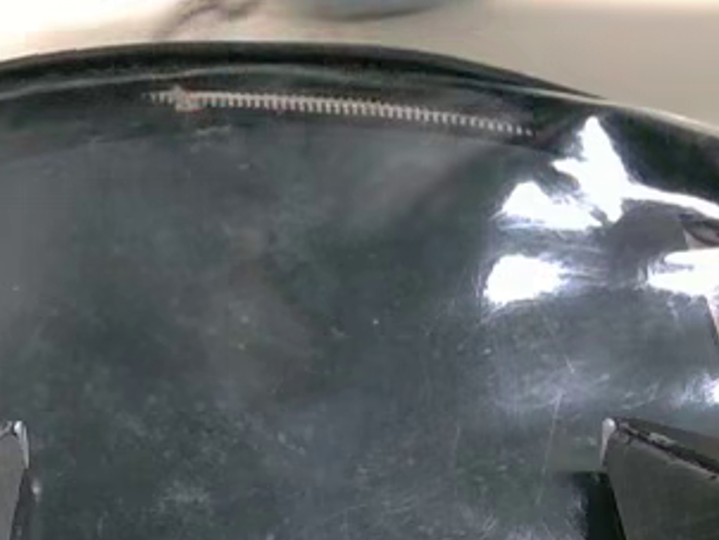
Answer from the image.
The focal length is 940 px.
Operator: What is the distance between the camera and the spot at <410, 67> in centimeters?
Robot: 15.9cm
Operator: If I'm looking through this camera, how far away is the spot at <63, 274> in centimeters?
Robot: 13.1cm
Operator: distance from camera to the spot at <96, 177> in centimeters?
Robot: 14.7cm
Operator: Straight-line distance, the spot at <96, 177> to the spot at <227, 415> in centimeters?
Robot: 5.2cm
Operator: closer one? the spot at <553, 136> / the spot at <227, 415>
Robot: the spot at <227, 415>
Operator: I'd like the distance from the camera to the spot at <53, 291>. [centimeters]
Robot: 12.8cm
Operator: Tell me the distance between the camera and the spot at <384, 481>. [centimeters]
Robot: 10.8cm
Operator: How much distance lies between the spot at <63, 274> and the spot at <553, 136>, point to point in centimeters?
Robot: 7.7cm
